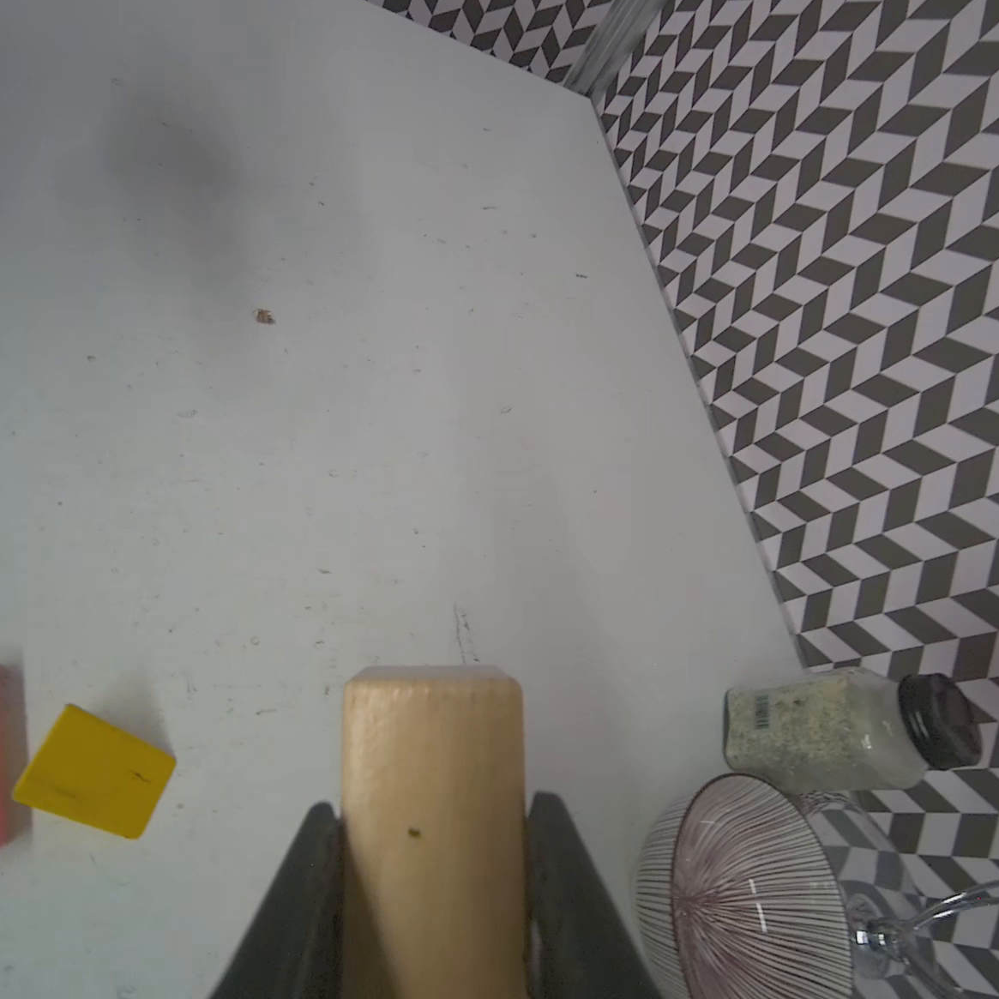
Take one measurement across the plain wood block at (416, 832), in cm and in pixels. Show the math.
Physical size ≈ 2.5 cm
Edges: (346, 833), (522, 832)
Size in the image = √((522 - 346)² + (833 - 832)²) = 176 px
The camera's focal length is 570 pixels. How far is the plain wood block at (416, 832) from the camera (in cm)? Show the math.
Depth = focal length · physical size / size in the image = 570 · 2.5 / 176 = 8.1 cm
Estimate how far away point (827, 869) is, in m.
0.276
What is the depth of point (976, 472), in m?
0.356
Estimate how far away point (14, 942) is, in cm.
19.3
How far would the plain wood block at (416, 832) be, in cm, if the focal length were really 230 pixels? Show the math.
Depth = focal length · physical size / size in the image = 230 · 2.5 / 176 = 3.3 cm
